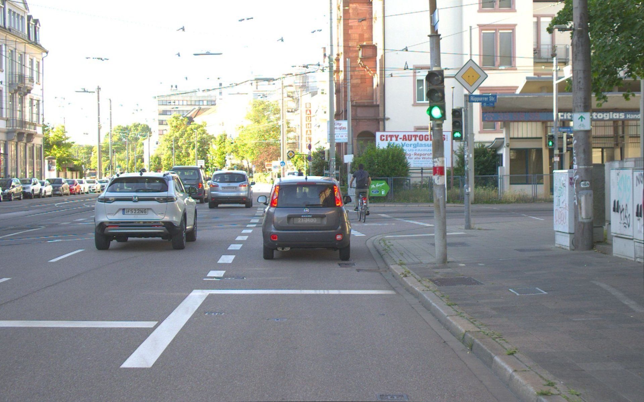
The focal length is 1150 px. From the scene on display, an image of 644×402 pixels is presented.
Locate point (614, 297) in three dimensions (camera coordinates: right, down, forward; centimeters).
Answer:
(339, 115, 1323)

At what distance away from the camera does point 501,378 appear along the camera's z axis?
900cm

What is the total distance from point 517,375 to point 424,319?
4.20 m

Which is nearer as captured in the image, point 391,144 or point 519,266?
point 519,266

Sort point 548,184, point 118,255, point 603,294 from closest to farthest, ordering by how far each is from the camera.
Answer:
1. point 603,294
2. point 118,255
3. point 548,184

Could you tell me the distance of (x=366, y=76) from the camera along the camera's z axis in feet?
255

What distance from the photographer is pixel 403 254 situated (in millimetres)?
21487

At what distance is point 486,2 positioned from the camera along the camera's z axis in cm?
7177

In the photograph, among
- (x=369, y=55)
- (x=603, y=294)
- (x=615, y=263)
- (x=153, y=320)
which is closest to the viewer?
(x=153, y=320)

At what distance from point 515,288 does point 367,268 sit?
16.6ft

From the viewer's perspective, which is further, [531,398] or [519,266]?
[519,266]

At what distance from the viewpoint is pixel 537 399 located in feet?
25.2

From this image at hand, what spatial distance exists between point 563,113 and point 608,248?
3470cm

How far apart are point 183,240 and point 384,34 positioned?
5661 centimetres

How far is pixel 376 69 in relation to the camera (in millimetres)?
77784

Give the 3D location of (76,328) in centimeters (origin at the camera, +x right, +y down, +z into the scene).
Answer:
(-249, 134, 1177)

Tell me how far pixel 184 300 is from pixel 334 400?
6.79 metres

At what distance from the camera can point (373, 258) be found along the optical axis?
21.4 metres

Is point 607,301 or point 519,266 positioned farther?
point 519,266

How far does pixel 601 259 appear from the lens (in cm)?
1829

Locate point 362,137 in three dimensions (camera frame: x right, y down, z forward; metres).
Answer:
(2.48, -3.44, 67.06)

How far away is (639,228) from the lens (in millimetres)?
17451

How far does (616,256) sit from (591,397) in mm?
11705
